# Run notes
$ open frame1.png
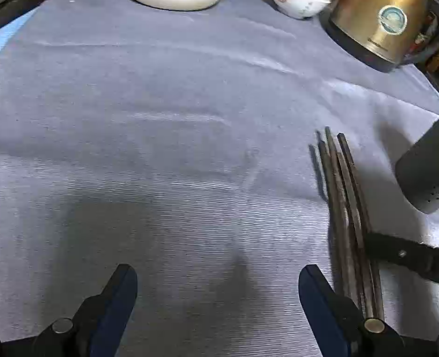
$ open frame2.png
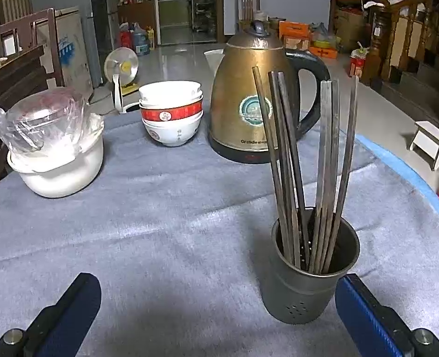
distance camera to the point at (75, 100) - 38.3 centimetres
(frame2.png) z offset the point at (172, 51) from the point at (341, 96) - 145.4 centimetres
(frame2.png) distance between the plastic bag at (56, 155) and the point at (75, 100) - 8.8 centimetres
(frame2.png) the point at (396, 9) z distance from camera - 217.9 centimetres
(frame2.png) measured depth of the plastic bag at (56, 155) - 36.8 centimetres
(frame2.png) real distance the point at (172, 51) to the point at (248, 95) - 399.9 centimetres
